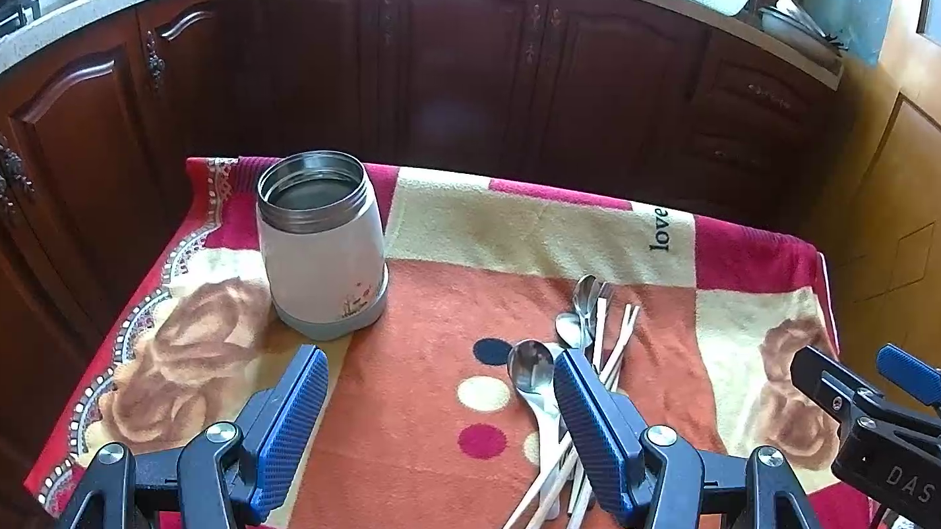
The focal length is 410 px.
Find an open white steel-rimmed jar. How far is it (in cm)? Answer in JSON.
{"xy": [323, 248], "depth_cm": 26.9}
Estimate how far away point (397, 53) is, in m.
0.943
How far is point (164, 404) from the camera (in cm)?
26.3
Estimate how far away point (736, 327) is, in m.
0.357
